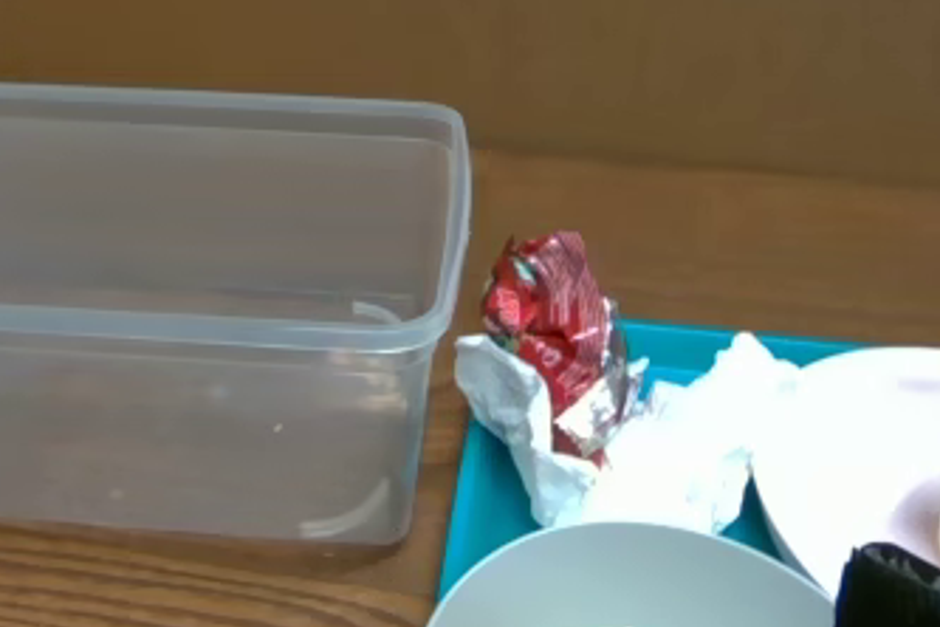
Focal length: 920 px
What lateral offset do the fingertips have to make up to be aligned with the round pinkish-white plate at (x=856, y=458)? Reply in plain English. Looks like 6.8 inches right.
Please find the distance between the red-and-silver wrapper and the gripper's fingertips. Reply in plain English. Looks like 10.6 inches.
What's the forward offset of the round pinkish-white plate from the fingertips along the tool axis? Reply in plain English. Roughly 8.1 inches.
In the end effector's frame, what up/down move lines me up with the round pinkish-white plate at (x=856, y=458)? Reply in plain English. It's 5.9 inches down.
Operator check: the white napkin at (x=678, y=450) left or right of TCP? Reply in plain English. Easy: right.
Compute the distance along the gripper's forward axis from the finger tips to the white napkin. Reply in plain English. Approx. 7.2 inches.
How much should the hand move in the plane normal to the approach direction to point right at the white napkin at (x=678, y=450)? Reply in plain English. Move the gripper 3.7 inches right and 5.0 inches down.
